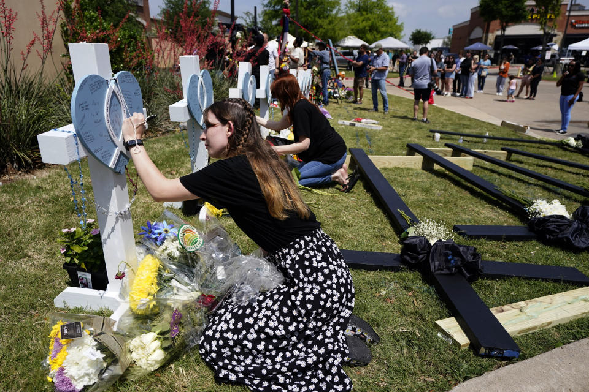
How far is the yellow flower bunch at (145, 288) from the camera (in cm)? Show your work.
Endpoints: (148, 254), (142, 314)
Physical size ≈ 37.9 cm
Apparent size = √((148 − 142)² + (314 − 254)²) = 60 px
Focal length ≈ 370 px
Depth = focal length × physical size ÷ apparent size = 370 × 37.9 ÷ 60 = 233.7 cm
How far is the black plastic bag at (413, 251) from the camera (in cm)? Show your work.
Endpoints: (400, 251), (430, 251)
Physical size ≈ 25.3 cm
Apparent size = 430 − 400 = 30 px
Depth = focal length × physical size ÷ apparent size = 370 × 25.3 ÷ 30 = 312.0 cm
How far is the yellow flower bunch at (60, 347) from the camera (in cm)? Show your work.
Endpoints: (59, 320), (54, 381)
Physical size ≈ 30.9 cm
Apparent size = √((59 − 54)² + (381 − 320)²) = 61 px
Depth = focal length × physical size ÷ apparent size = 370 × 30.9 ÷ 61 = 187.4 cm
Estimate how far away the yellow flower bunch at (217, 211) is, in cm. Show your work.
Endpoints: (204, 205), (227, 214)
Physical size ≈ 27.0 cm
Apparent size = √((227 − 204)² + (214 − 205)²) = 25 px
Depth = focal length × physical size ÷ apparent size = 370 × 27.0 ÷ 25 = 399.6 cm
